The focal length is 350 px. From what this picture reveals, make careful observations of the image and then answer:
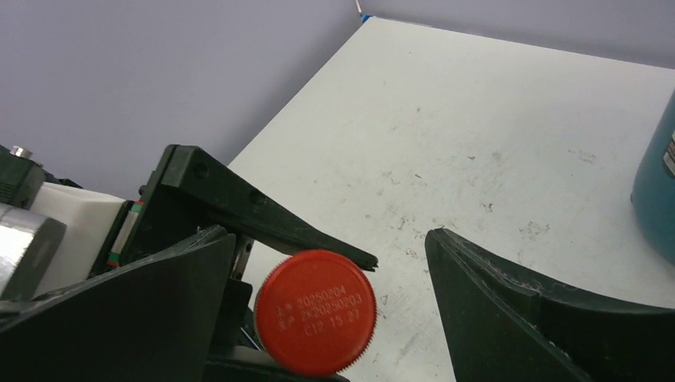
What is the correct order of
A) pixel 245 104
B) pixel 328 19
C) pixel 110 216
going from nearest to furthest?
pixel 110 216, pixel 245 104, pixel 328 19

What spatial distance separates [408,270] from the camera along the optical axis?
20.10 inches

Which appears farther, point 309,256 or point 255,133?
point 255,133

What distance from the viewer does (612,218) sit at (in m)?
0.449

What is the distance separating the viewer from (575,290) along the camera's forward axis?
0.080 m

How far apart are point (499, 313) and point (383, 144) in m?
0.584

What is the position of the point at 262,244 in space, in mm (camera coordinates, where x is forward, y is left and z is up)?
(630, 133, -99)

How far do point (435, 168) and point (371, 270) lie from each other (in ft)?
1.387

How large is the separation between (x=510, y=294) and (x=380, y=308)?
0.440m

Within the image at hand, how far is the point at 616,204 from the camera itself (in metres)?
0.457

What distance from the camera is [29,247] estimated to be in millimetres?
109

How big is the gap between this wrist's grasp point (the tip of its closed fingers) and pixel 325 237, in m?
0.041

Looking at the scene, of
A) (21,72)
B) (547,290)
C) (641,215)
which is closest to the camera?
(547,290)

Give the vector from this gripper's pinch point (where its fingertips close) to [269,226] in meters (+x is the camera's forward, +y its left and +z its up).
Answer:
(0.030, 0.031, 0.000)

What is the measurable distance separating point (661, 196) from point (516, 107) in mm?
291

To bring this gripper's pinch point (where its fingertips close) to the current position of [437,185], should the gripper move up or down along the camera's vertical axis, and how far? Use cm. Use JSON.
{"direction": "up", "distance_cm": 2.7}

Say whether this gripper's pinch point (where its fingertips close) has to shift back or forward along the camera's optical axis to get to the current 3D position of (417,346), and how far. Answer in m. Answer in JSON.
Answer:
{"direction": "forward", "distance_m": 0.302}

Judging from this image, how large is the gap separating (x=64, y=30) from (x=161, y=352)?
2.089 feet

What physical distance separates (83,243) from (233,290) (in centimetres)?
8.9

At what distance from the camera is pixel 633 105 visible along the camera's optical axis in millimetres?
522

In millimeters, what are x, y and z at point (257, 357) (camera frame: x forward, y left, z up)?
(177, 40, -86)

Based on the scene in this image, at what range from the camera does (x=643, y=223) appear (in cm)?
39.8

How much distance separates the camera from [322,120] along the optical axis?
0.749 m

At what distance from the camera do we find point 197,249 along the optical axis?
0.111m

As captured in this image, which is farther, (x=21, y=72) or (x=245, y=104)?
(x=245, y=104)

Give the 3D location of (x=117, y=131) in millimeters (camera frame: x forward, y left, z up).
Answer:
(630, 401, 108)

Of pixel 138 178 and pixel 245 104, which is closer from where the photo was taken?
pixel 138 178
